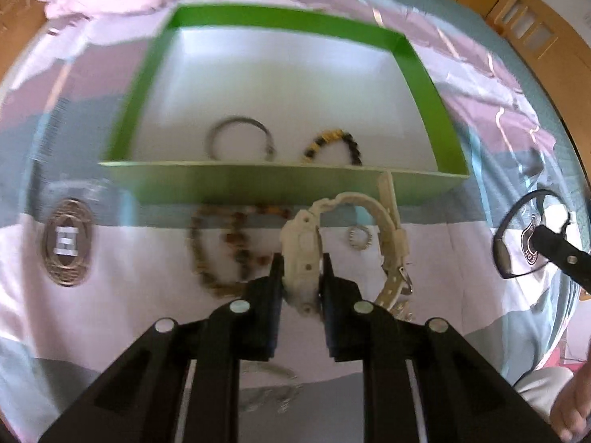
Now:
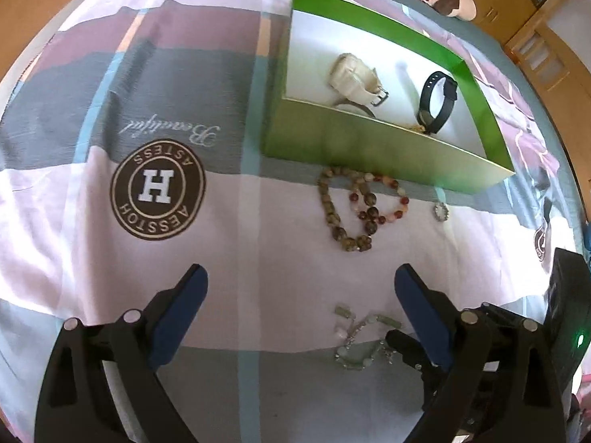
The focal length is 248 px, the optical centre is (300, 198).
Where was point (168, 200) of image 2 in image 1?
[74, 252]
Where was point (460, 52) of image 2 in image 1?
[424, 29]
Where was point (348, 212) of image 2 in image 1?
[220, 254]
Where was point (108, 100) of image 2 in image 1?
[31, 168]
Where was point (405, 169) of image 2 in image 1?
[290, 197]
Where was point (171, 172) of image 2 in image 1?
[74, 228]
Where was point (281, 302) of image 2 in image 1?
hidden
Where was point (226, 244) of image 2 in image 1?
[111, 291]
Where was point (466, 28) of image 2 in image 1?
[436, 2]
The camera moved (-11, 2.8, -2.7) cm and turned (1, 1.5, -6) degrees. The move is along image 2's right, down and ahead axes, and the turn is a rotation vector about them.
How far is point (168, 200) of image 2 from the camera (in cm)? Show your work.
Match in image 1: (74, 252)
Lens distortion: too large to triangulate
Estimated depth ~ 16.4 cm
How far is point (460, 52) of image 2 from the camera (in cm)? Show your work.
Match in image 1: (424, 29)
Lens distortion: too large to triangulate
Estimated depth ~ 47.6 cm
